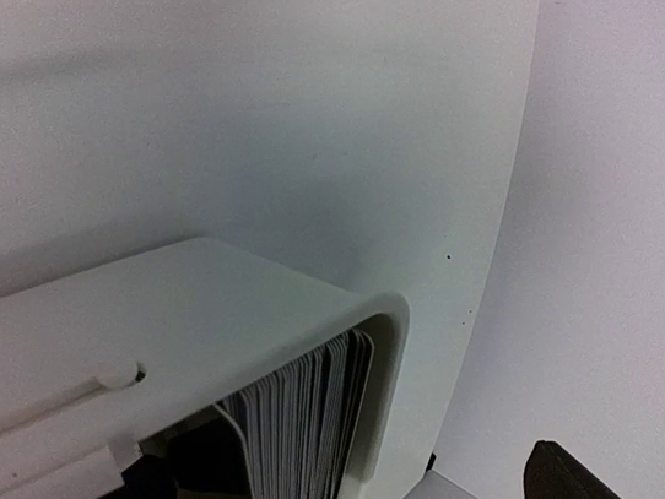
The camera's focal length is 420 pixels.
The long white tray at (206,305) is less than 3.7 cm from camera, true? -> nope
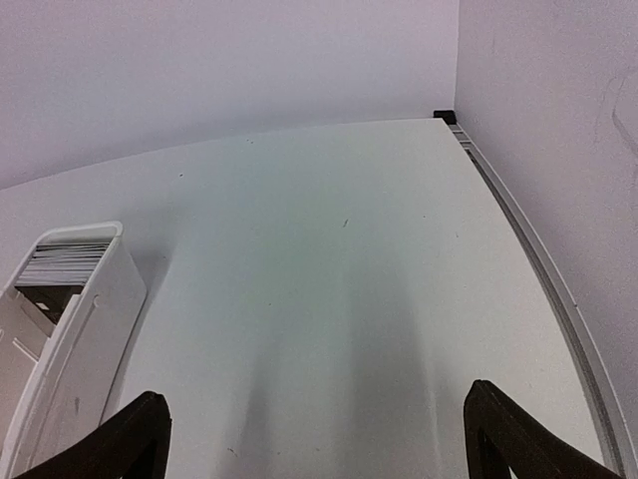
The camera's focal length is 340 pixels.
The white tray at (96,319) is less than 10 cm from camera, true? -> nope
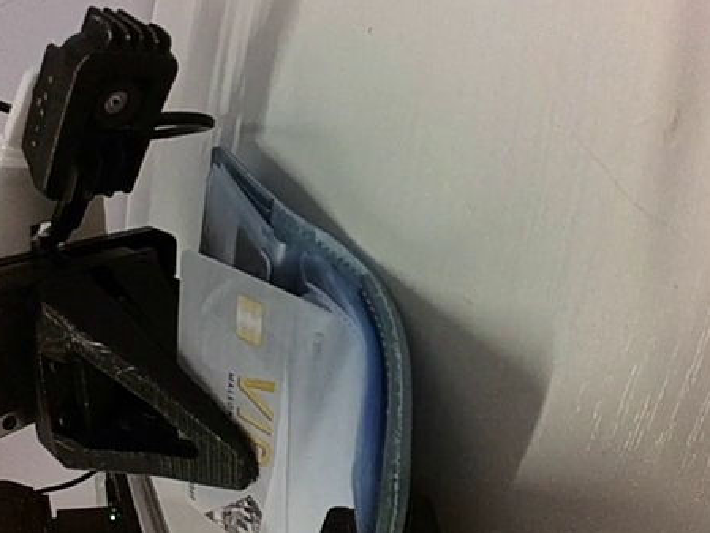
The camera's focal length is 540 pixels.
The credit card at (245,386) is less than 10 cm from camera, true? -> nope
